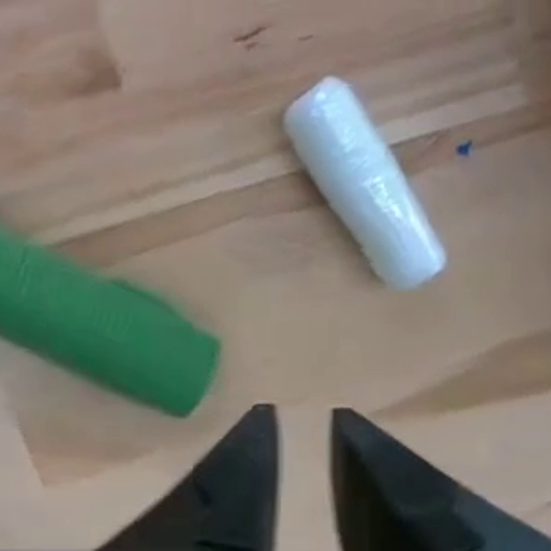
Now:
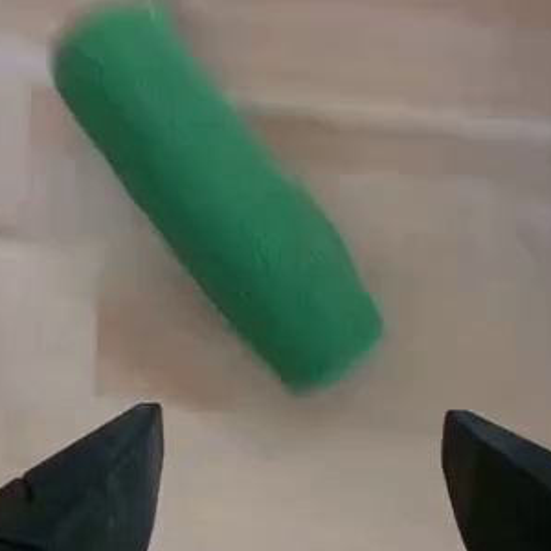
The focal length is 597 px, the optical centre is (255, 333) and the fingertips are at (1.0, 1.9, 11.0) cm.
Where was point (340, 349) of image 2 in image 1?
[203, 374]
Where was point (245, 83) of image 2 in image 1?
[48, 224]
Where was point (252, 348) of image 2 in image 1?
[140, 401]
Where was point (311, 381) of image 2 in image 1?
[192, 403]
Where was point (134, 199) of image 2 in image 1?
[5, 338]
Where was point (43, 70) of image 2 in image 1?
out of view
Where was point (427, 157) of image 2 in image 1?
[195, 216]
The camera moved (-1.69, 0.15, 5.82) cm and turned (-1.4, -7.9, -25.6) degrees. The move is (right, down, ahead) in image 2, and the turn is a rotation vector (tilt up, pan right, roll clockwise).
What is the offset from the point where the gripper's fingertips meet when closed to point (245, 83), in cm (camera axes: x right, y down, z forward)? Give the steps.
Match in image 1: (48, 224)
Lens distortion: small
Corrected for the turn = (48, 224) rotated by (1.4, 7.9, 25.6) degrees = (201, 154)
Parallax in y = 154 - 83 = 71 px
Pixels from centre = 154 - 333 = -179 px
Depth = (focal length · move down - pixels from centre · move ahead) / parallax = (597 · 0.15 - (-179) · 5.82) / 71 = (89.55 - (-1041.78)) / 71 = 1131.33 / 71 = 15.9 cm
Right of the camera = (x - centre x) · depth / focal length = (245 - 255) · 15.9 / 597 = -0.3 cm
Down from the camera = (y - centre y) · depth / focal length = (83 - 333) · 15.9 / 597 = -6.7 cm
Offset = (right, down, depth) - fingertips = (-0.3, -6.7, 15.9) - (1.0, 1.9, 11.0) = (-1.3, -8.6, 4.9) cm
Between the fingers? no
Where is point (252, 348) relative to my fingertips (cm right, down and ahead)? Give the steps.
Match in image 1: (140, 401)
Lens distortion: small
Corrected for the turn = (140, 401) rotated by (1.4, 7.9, 25.6) degrees = (207, 348)
Parallax in x = 207 - 252 = -45 px
Pixels from centre = 207 - 255 = -48 px
Depth = (focal length · move right - pixels from centre · move ahead) / parallax = (597 · (-1.69) - (-48) · 5.82) / (-45) = (-1008.93 - (-279.36)) / (-45) = -729.57 / (-45) = 16.2 cm
Right of the camera = (x - centre x) · depth / focal length = (252 - 255) · 16.2 / 597 = -0.1 cm
Down from the camera = (y - centre y) · depth / focal length = (348 - 333) · 16.2 / 597 = 0.4 cm
Offset = (right, down, depth) - fingertips = (-0.1, 0.4, 16.2) - (1.0, 1.9, 11.0) = (-1.1, -1.5, 5.2) cm
Between the fingers? no
